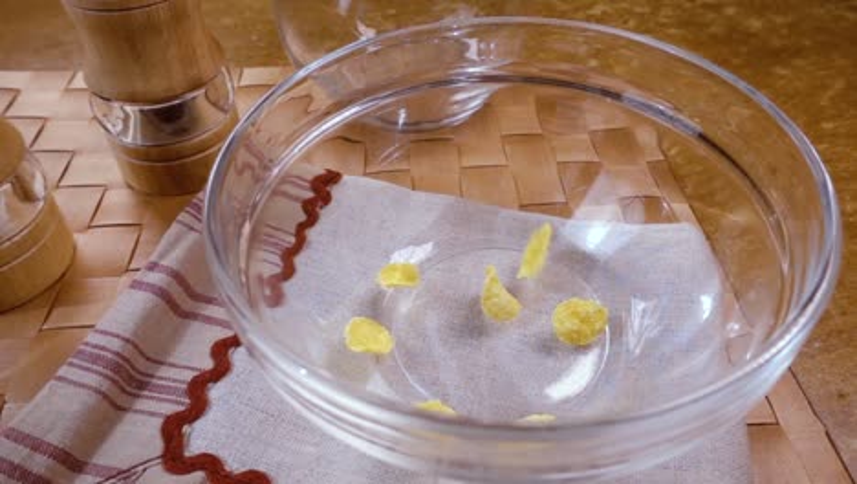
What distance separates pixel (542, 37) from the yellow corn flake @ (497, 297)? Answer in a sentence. The distance separating pixel (542, 37) and the yellow corn flake @ (497, 297) is roughly 0.112 metres.
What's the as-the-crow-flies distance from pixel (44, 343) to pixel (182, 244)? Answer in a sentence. The distance separating pixel (44, 343) and pixel (182, 244) is roughly 0.069 metres.
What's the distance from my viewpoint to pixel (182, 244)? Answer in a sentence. From where the picture was taken, pixel (182, 244) is about 0.534 metres away.
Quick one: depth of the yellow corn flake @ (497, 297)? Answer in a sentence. The yellow corn flake @ (497, 297) appears at a camera distance of 0.504 metres.
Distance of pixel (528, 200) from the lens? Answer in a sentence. From where the picture was taken, pixel (528, 200) is about 0.551 metres away.
